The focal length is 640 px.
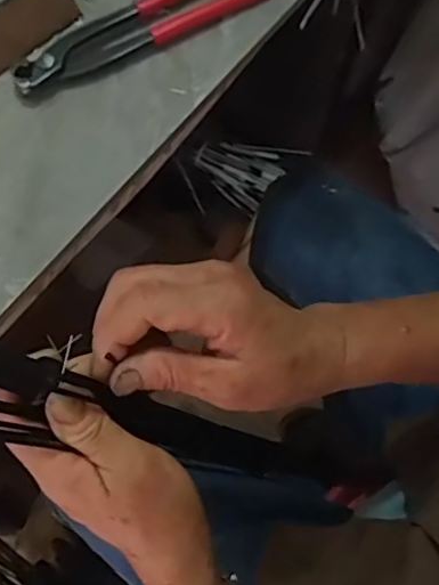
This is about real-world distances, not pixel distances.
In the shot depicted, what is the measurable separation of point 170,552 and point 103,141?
0.27 meters

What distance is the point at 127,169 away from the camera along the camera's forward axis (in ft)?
1.44

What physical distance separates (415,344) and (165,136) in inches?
8.84

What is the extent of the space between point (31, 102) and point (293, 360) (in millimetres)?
275

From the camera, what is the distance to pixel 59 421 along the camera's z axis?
0.29 m

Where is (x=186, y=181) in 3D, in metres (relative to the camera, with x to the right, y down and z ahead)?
(-0.067, -0.218, 1.293)

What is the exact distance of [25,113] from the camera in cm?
45.4

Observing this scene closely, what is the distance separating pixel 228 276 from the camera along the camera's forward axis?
307 millimetres

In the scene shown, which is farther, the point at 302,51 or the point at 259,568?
the point at 302,51

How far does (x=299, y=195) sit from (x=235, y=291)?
0.38m

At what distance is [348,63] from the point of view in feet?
3.63

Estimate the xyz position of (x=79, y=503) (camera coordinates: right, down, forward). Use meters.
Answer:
(-0.068, 0.102, 0.302)

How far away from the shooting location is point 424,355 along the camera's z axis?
35.0 centimetres

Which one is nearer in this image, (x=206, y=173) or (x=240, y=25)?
(x=240, y=25)

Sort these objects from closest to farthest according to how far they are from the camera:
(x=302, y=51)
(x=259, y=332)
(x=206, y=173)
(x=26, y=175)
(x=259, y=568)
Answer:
(x=259, y=332), (x=26, y=175), (x=259, y=568), (x=302, y=51), (x=206, y=173)

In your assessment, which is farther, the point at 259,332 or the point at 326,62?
the point at 326,62

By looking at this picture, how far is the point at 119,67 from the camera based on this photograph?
0.47 meters

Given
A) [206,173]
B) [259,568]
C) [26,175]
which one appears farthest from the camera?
[206,173]

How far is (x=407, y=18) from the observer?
1018 millimetres

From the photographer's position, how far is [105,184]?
43.3 centimetres

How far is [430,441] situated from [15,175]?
39.2 cm

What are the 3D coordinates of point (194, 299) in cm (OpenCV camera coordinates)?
(-1.2, 0.3, 29.6)

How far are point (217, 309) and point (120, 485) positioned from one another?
9.4cm
